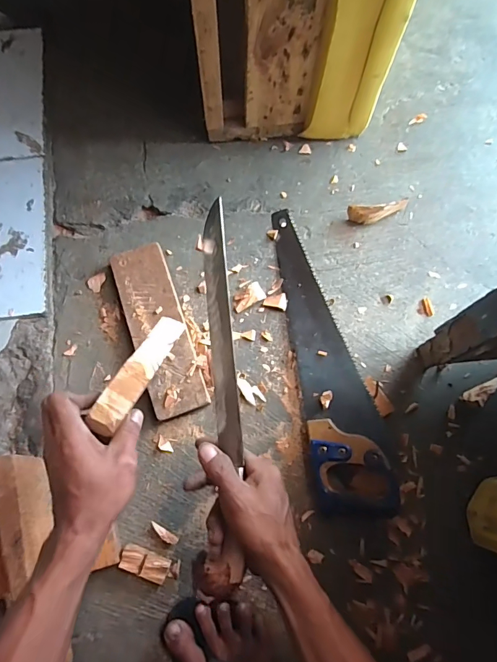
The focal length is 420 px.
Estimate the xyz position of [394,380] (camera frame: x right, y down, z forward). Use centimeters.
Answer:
(22.3, 7.7, 63.5)

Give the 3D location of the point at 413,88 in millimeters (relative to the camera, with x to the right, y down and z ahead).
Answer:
(306, -449, 785)

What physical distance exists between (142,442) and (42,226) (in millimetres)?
397

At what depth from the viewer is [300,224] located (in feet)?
2.314

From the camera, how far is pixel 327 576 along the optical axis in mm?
557

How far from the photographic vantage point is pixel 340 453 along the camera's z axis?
57.1cm

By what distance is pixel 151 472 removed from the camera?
597mm

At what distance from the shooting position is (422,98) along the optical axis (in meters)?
0.780

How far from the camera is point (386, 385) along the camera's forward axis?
63.2cm

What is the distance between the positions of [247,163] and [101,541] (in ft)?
2.048

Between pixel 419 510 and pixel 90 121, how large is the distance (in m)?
0.850

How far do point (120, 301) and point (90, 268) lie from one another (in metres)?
0.090

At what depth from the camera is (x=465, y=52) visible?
31.92 inches

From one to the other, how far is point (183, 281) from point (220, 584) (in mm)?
437

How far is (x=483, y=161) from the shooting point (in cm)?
74.5

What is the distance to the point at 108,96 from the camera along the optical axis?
2.629 feet

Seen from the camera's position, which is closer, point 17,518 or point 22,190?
point 17,518

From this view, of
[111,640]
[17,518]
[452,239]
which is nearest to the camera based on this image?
[17,518]

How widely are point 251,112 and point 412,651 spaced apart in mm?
816

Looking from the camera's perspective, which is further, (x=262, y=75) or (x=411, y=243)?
(x=411, y=243)

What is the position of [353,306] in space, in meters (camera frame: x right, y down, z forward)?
(0.168, -0.039, 0.671)

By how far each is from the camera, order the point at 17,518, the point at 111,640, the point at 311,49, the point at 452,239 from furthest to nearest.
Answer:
the point at 452,239, the point at 311,49, the point at 111,640, the point at 17,518

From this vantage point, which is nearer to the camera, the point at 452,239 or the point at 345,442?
the point at 345,442
